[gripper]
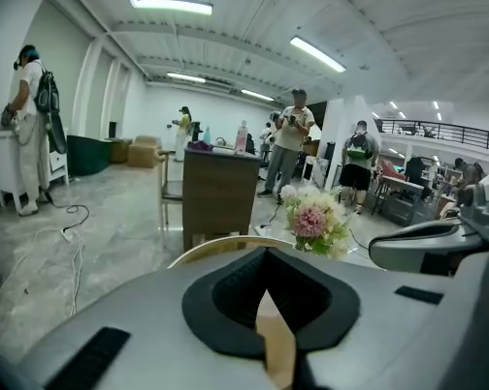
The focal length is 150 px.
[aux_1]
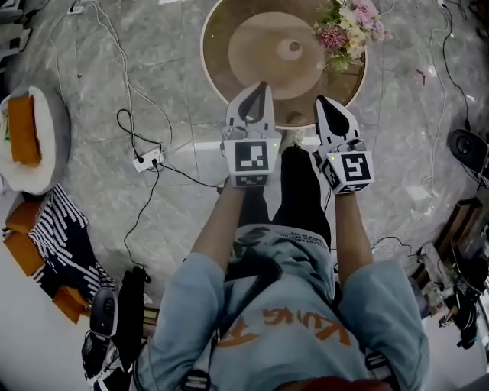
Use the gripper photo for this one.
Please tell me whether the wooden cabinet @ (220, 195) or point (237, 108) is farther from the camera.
point (237, 108)

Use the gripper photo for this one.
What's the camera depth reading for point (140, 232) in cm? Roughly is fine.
111

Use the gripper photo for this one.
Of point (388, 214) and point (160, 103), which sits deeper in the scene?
point (160, 103)

